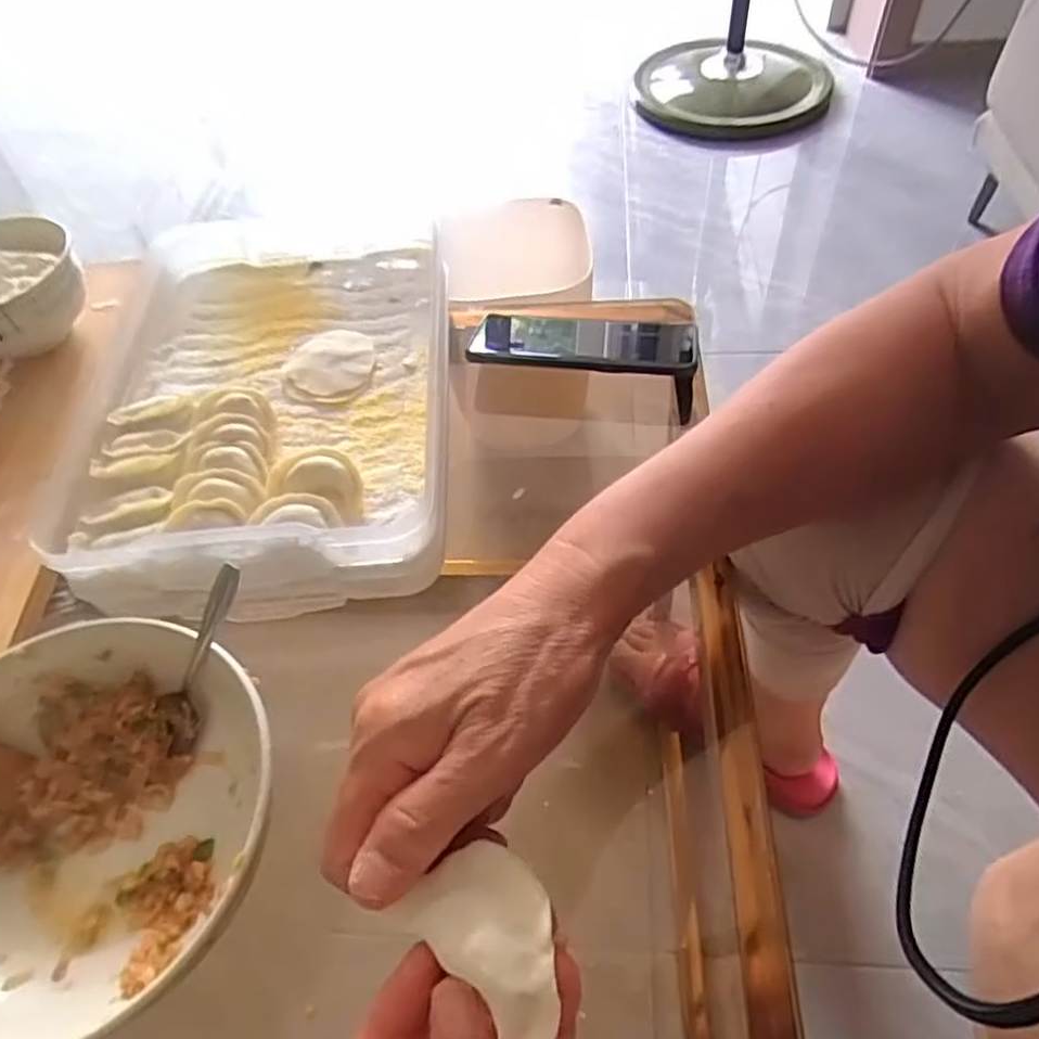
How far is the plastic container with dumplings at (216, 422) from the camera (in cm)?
51.3
